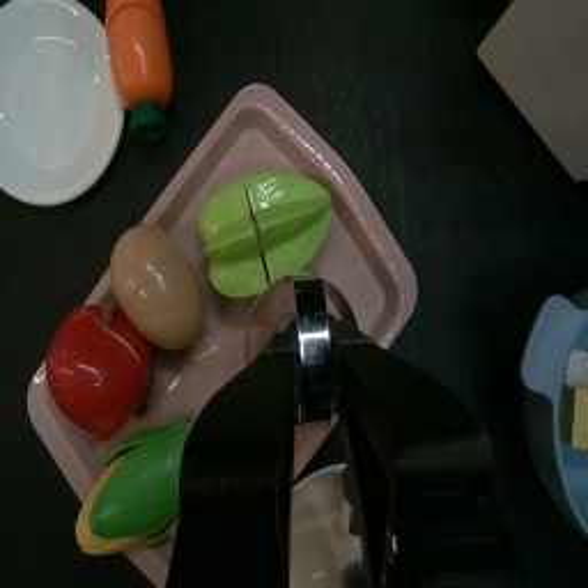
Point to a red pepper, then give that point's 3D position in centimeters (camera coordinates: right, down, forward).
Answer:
[97,368], at (-10.3, 3.0, 18.6)

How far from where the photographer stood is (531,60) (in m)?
0.209

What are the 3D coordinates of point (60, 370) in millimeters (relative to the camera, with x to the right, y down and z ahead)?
(-121, 30, 183)

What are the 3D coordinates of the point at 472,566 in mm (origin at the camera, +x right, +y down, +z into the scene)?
(31, 37, 64)

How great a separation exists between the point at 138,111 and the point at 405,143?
0.552 feet

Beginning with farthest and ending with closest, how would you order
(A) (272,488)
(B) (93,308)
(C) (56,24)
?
(C) (56,24), (B) (93,308), (A) (272,488)

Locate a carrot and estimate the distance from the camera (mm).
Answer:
[143, 47], 206 mm

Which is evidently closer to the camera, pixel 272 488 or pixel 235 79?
pixel 272 488

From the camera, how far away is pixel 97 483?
195 mm

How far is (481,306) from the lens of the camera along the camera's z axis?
239 millimetres

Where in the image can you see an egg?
(157, 285)

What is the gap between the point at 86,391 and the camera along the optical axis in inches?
7.27

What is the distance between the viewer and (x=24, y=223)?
23.4 cm

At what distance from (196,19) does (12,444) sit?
9.46 inches

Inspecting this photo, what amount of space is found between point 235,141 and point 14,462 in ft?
0.690

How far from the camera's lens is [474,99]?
243 mm

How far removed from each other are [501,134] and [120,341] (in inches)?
10.20

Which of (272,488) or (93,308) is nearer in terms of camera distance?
(272,488)

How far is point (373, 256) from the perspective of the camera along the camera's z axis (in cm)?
23.0

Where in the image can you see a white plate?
(51, 97)

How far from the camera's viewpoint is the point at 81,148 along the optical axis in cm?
22.8

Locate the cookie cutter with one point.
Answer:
(313,345)
